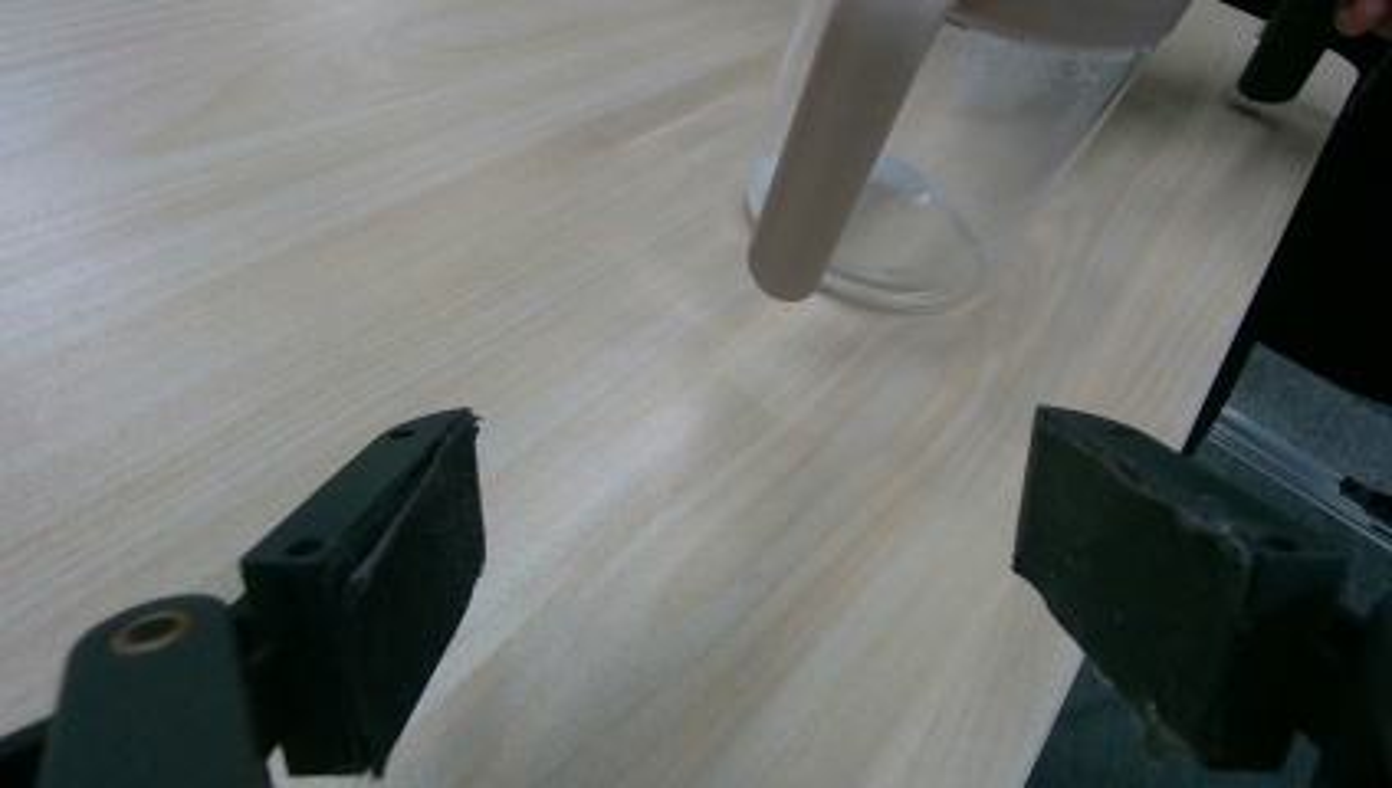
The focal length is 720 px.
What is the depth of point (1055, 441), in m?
0.09
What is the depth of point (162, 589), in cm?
11.7
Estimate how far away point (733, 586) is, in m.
0.14
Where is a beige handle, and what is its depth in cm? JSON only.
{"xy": [878, 37], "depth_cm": 11.7}
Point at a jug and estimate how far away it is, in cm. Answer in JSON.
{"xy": [943, 96], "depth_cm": 14.6}
